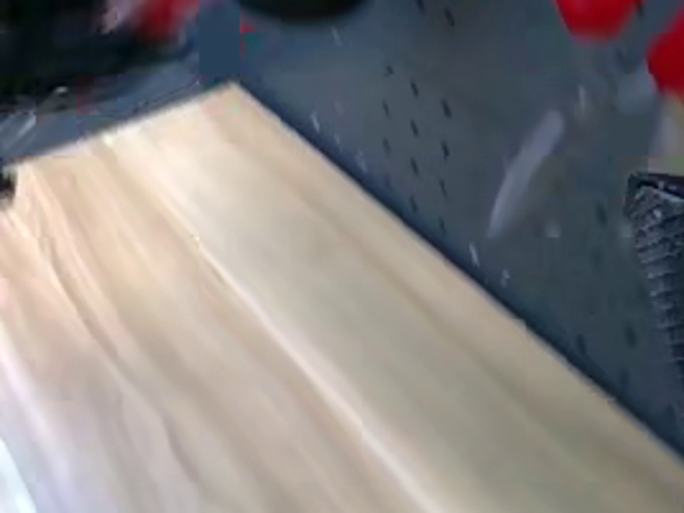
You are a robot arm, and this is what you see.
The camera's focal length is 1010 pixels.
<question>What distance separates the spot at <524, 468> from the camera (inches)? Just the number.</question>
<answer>17.1</answer>
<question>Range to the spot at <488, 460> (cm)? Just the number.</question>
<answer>43.9</answer>
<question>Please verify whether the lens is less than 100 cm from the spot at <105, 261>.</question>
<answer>yes</answer>
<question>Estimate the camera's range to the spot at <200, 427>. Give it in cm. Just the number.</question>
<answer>45.0</answer>
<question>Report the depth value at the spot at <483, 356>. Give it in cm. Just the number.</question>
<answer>48.0</answer>
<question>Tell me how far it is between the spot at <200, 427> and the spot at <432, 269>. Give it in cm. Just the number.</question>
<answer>14.8</answer>
